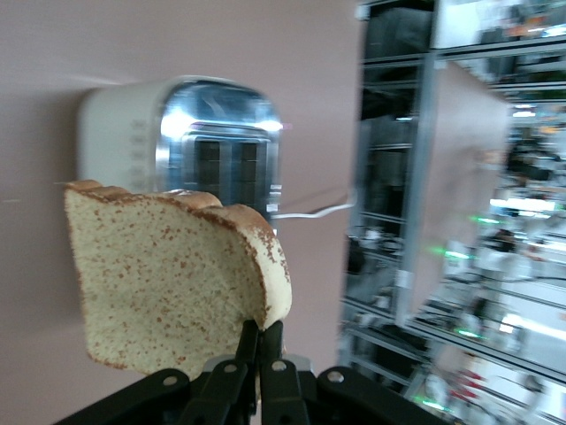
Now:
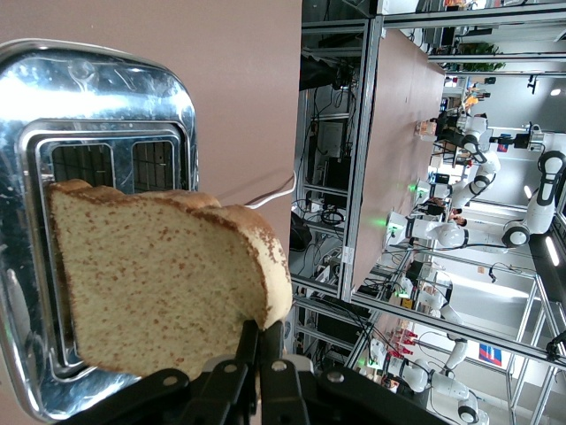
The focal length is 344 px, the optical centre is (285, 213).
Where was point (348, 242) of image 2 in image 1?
[405, 265]
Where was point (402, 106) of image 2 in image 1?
[462, 135]
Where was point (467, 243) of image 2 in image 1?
[539, 276]
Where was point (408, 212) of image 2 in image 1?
[469, 242]
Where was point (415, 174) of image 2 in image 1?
[477, 204]
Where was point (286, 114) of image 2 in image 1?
[345, 139]
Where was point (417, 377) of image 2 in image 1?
[483, 423]
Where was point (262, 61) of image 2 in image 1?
[325, 94]
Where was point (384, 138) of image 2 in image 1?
[442, 165]
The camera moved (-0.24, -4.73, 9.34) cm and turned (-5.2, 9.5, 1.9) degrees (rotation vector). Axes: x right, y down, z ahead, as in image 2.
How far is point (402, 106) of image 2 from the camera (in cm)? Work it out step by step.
Same point in image 1: (462, 135)
Lens distortion: small
Corrected for the turn = (462, 135) rotated by (5.2, -9.5, -1.9) degrees = (395, 103)
Disparity in x = 395 - 402 = -7 px, too small to triangulate
Depth ≈ 177.2 cm
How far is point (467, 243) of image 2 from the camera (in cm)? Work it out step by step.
Same point in image 1: (539, 276)
Lens distortion: small
Corrected for the turn = (539, 276) rotated by (5.2, -9.5, -1.9) degrees = (459, 233)
Disparity in y = 233 - 243 = -10 px
Pixels from centre = 233 - 213 = 20 px
Depth = (focal length * move down - pixels from centre * move ahead) / disparity = (344 * (-4.73) - 20 * 9.34) / (-10) = (-1627.12 - 186.8) / (-10) = -1813.92 / (-10) = 181.4 cm
